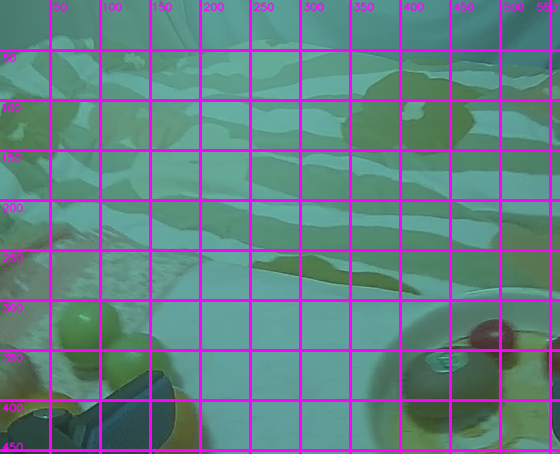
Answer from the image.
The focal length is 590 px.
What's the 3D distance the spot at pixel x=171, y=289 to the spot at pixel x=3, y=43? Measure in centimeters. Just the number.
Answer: 128.7
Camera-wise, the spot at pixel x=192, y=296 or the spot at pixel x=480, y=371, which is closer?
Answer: spot at pixel x=480, y=371
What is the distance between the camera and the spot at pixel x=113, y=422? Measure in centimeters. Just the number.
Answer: 10.0
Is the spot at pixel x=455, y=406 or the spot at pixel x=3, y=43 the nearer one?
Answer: spot at pixel x=455, y=406
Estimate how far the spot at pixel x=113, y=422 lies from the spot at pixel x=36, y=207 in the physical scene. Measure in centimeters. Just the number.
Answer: 109.0
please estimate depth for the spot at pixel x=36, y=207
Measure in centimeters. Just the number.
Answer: 109.1
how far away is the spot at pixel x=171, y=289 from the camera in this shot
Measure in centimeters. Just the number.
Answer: 52.3
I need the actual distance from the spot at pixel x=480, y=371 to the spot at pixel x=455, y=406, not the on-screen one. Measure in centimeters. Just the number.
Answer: 2.7
